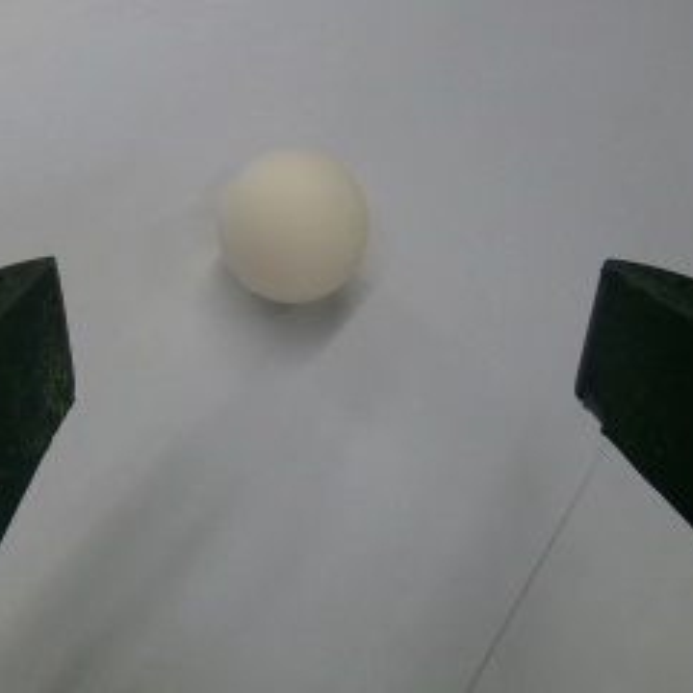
Prompt: Grasp planning: width of the ball at [293, 226]?
A) 38 mm
B) 22 mm
C) 13 mm
Response: A)

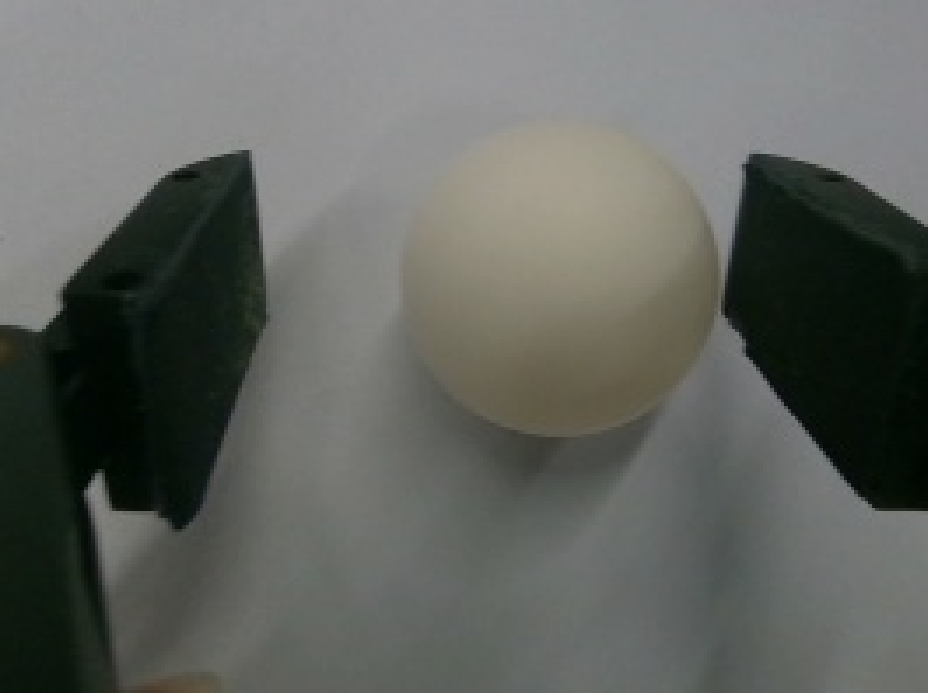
Prompt: Grasp planning: width of the cream-white ball at [562, 278]?
A) 37 mm
B) 75 mm
Response: A)

